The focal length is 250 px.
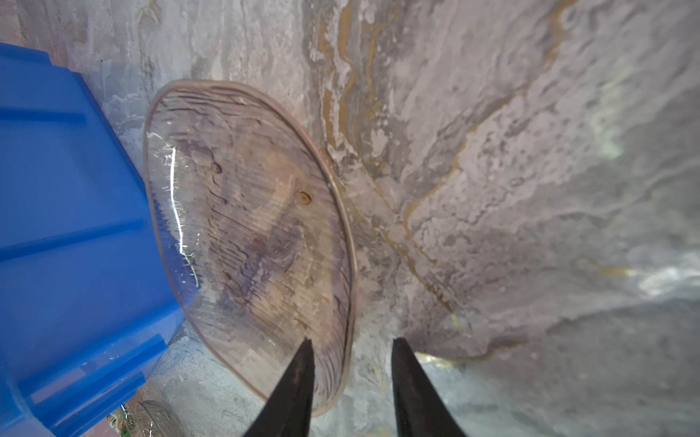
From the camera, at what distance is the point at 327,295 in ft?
0.378

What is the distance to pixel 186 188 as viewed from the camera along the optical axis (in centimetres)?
16.0

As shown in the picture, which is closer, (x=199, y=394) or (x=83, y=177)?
(x=83, y=177)

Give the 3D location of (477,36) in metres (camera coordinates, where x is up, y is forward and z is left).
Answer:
(0.042, 0.063, -0.032)

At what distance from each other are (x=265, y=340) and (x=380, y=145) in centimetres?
13.7

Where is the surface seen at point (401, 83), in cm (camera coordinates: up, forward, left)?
(3.7, 7.5, -1.5)

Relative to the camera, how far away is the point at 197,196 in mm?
156

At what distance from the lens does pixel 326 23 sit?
8.3 centimetres

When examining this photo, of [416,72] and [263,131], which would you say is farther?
[263,131]

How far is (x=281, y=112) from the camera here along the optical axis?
4.05 inches

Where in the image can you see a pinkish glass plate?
[249, 226]

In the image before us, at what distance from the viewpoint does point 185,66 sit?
0.130 meters

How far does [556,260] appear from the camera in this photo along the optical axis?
0.214 ft

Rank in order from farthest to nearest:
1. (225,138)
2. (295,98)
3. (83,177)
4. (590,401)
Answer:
(83,177) → (225,138) → (295,98) → (590,401)

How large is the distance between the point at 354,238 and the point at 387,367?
0.056 m

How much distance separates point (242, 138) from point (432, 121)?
0.091 metres

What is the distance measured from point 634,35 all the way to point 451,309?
0.252ft

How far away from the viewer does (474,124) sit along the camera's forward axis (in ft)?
0.222
